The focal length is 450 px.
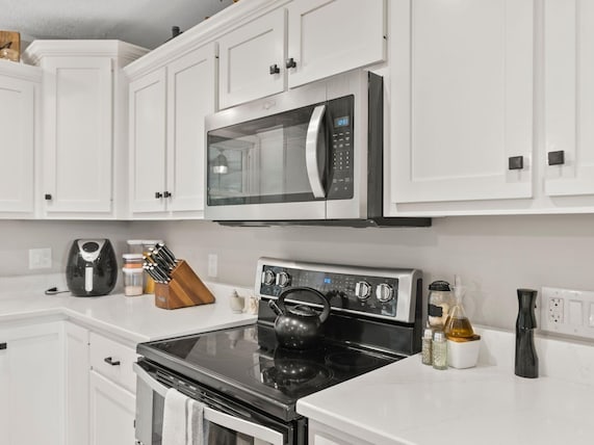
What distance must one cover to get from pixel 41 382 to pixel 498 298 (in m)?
2.09

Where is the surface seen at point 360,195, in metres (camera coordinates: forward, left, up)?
(1.29, -0.18, 0.08)

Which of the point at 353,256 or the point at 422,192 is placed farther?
the point at 353,256

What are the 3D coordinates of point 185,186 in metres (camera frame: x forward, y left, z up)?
(2.10, 0.53, 0.17)

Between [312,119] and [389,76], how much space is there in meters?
0.26

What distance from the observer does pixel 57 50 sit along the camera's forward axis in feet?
8.04

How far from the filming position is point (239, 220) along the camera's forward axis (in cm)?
170

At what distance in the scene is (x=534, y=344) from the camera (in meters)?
1.24

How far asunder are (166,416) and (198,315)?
0.75 m

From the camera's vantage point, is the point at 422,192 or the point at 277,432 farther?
the point at 422,192

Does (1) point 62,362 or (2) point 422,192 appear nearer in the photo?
(2) point 422,192

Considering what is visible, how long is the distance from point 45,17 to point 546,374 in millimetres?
2836

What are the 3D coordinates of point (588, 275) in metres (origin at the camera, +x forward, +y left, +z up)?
(1.21, -0.77, -0.14)

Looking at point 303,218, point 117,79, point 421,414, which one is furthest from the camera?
point 117,79

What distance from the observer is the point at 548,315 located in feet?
4.14

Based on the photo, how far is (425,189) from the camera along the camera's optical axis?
48.8 inches

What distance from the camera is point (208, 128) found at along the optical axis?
183cm

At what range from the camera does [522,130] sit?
1062mm

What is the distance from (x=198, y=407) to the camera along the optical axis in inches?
47.7

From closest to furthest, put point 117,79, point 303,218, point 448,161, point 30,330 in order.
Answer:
point 448,161, point 303,218, point 30,330, point 117,79

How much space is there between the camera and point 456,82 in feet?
3.87

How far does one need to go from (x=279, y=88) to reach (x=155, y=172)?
0.97m

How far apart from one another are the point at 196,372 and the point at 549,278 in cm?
104
